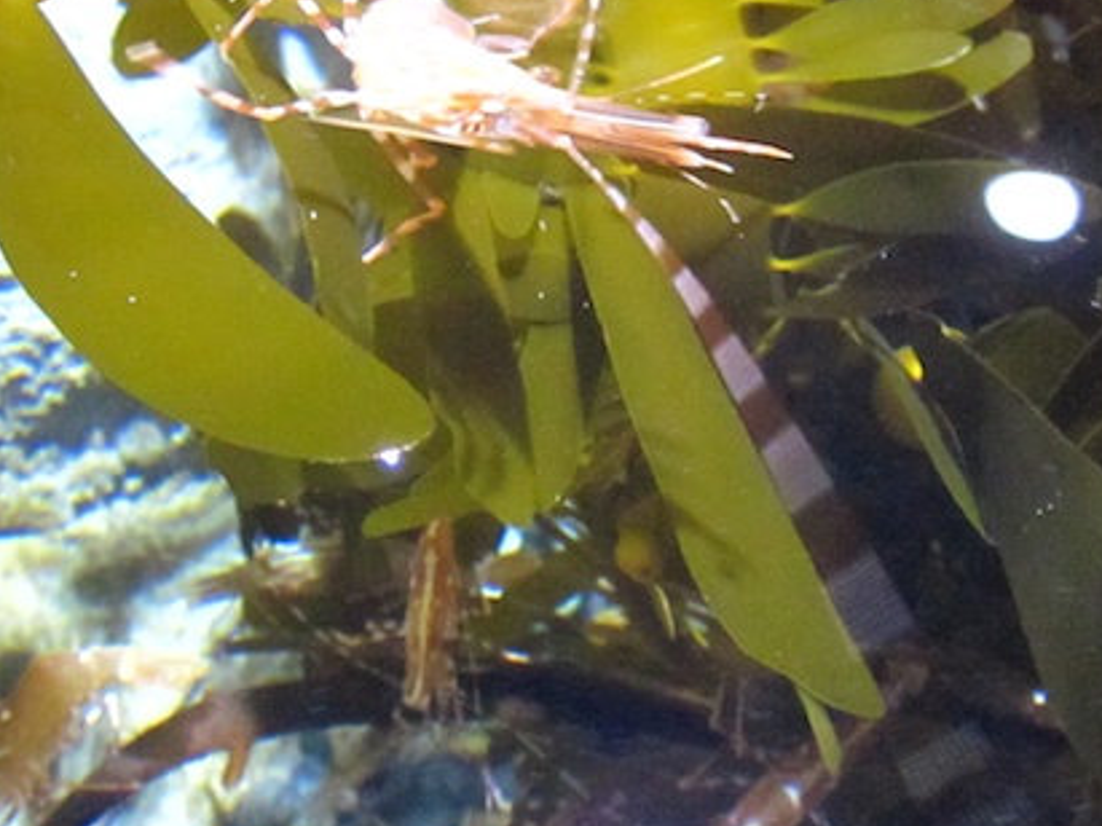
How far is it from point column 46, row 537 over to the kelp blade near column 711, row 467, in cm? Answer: About 24.6 cm
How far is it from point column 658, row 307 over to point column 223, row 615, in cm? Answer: About 19.7 cm
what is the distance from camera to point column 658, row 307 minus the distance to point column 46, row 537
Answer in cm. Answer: About -15.0 cm
